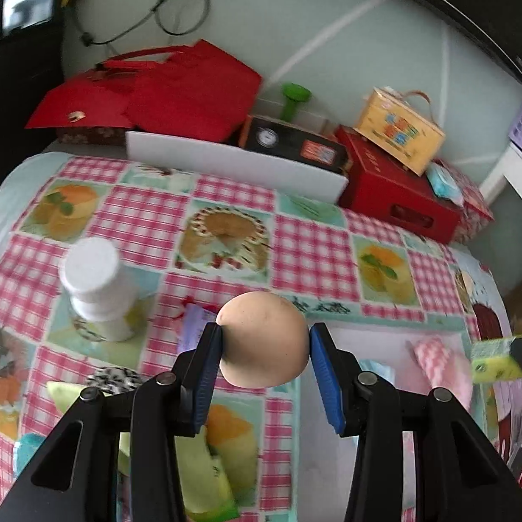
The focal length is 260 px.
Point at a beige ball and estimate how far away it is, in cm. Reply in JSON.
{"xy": [265, 334], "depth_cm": 11.2}
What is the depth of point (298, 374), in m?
0.114
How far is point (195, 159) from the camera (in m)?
0.420
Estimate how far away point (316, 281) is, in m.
0.331
